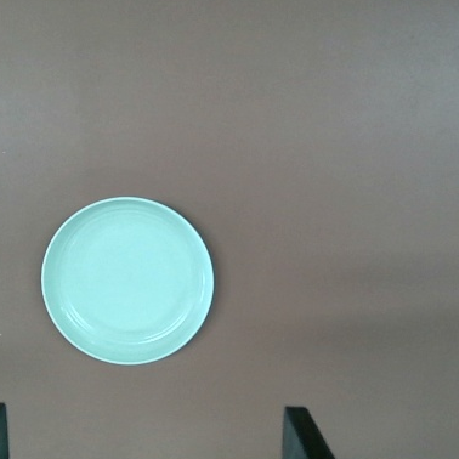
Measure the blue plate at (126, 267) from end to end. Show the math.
Actual span ~ 19.8 cm
Opposite edges: (43, 280), (213, 280)
Apparent span = 213 - 43 = 170 px
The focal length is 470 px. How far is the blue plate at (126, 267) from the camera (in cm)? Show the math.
Depth = focal length * actual span / apparent span = 470 * 19.8 / 170 = 54.7 cm
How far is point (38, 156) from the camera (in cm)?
54.5
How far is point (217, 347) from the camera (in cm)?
57.9
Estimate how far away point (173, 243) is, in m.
0.552
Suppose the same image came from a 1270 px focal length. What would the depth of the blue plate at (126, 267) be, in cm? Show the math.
Depth = focal length * actual span / apparent span = 1270 * 19.8 / 170 = 147.9 cm
